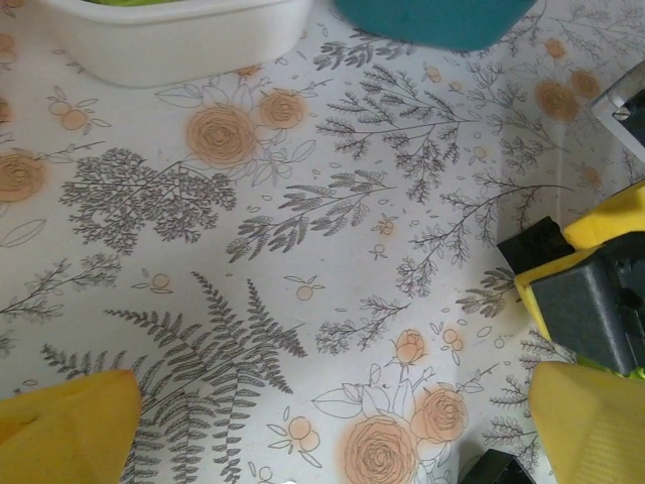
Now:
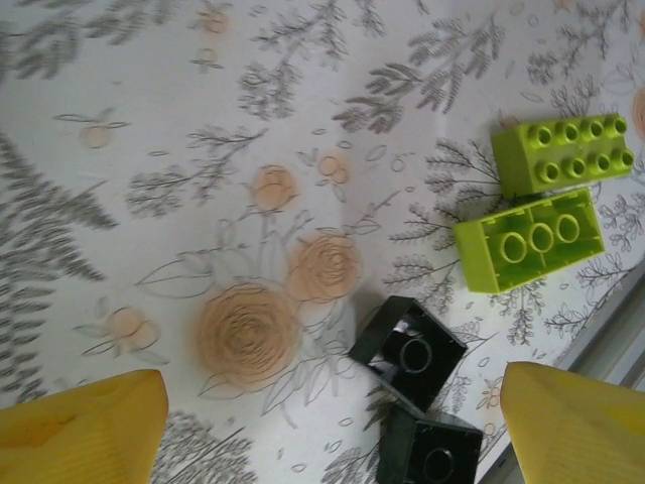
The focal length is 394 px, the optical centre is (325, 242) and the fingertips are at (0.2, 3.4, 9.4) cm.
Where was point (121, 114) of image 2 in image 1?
[321, 280]
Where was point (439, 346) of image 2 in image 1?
out of view
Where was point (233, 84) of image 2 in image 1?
[393, 269]
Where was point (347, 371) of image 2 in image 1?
out of view
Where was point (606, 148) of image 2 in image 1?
out of view
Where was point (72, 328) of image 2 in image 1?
[266, 424]
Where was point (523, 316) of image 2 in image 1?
out of view
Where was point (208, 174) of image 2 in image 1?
[369, 329]
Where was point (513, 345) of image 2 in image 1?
out of view
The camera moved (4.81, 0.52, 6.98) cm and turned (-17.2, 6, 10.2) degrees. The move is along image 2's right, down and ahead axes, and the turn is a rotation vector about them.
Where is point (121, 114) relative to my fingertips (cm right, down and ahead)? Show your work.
Same point in image 1: (321, 280)
Lens distortion: small
With the camera's turn undone = (321, 280) rotated by (17.2, -6, -10.2) degrees = (275, 165)
Parallax in x = 275 − 121 = 154 px
Pixels from centre = 275 − 325 = -50 px
Depth = (focal length × move right − pixels from centre × move ahead) / parallax = (394 × 4.81 − (-50) × 6.98) / 154 = (1895.14 − (-349)) / 154 = 2244.14 / 154 = 14.6 cm
Right of the camera ≈ -7.7 cm
Down from the camera ≈ -4.8 cm
Offset = (right, down, depth) − fingertips = (-7.7, -4.8, 14.6) − (0.2, 3.4, 9.4) = (-7.9, -8.2, 5.2) cm
Would closing now pinch that exact spot? no
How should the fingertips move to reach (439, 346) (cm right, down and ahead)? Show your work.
Same point in image 1: out of view, so can't triangulate
Estimated depth ≈ 15.2 cm
Right of the camera = (x − centre x) × depth / focal length = (439 − 325) × 15.2 / 394 = 4.4 cm
Down from the camera = (y − centre y) × depth / focal length = (346 − 242) × 15.2 / 394 = 4.0 cm
Offset = (right, down, depth) − fingertips = (4.4, 4.0, 15.2) − (0.2, 3.4, 9.4) = (4.2, 0.6, 5.8) cm
Would closing now pinch that exact spot? no
